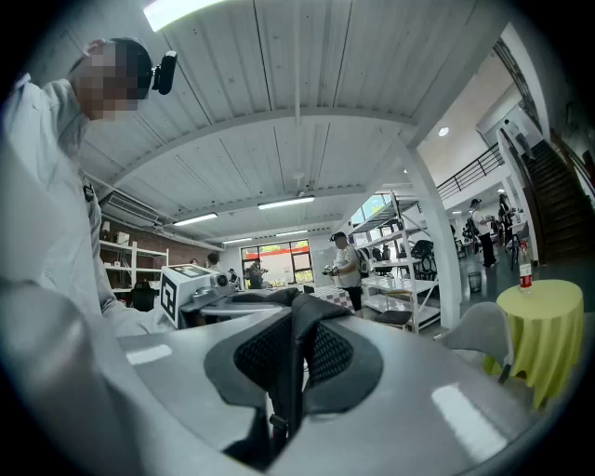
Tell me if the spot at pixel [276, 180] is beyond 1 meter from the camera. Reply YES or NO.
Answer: YES
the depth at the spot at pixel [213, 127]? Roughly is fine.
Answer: About 119 centimeters.
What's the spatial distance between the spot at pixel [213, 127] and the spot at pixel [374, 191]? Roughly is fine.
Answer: I'd say 310 centimeters.
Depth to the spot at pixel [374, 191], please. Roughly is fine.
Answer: It's 282 centimeters away.
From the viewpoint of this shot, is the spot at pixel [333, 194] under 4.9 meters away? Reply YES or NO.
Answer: YES
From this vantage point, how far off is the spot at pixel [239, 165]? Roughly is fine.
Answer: About 196 centimeters.
